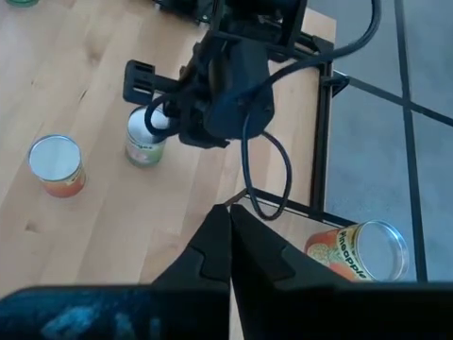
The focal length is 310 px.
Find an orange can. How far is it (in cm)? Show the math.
Pixel: (56, 155)
Endpoints: (38, 176), (80, 155)
Span in the image = sqrt((80 - 38)^2 + (176 - 155)^2) = 47 px
Physical span: about 6.1 cm
Distance = focal length * physical span / span in the image = 310 * 6.1 / 47 = 40.2 cm
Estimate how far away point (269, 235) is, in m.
0.080
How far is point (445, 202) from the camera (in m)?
1.857
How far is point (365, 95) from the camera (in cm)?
198.1
